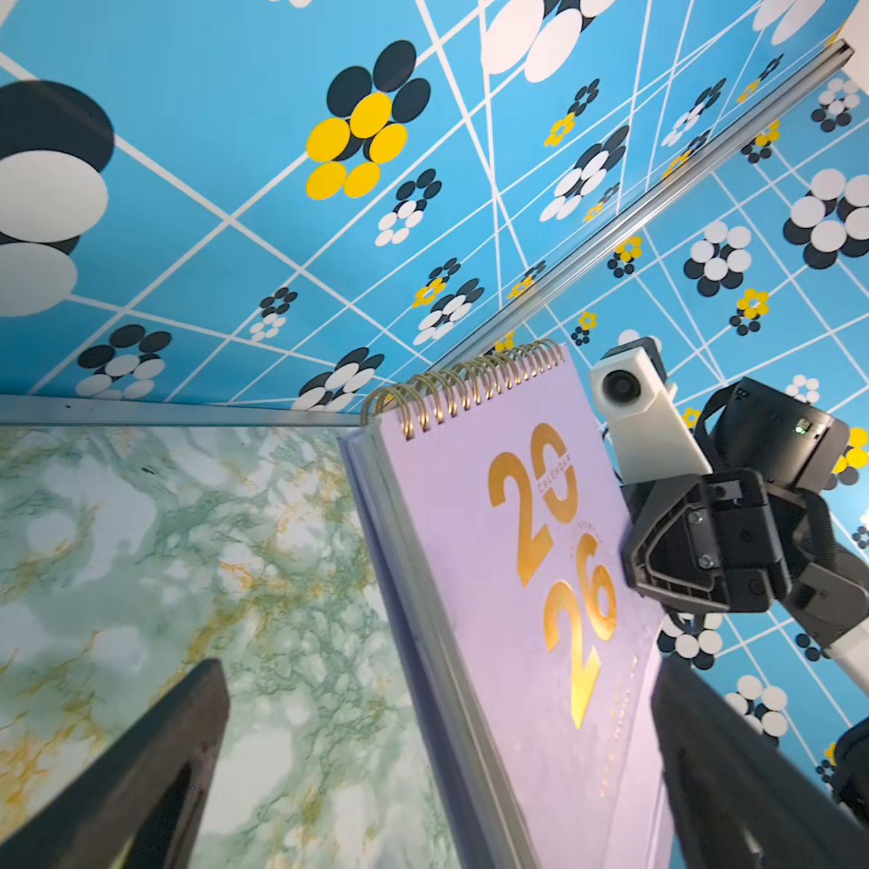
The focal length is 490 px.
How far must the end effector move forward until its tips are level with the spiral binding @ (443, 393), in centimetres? approximately 6.7cm
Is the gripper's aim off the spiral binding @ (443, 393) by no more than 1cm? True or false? false
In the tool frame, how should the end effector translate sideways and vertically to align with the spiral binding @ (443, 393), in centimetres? right: 0.4cm / up: 2.7cm
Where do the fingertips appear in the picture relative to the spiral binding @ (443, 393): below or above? below
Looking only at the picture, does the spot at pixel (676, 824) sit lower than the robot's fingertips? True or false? true
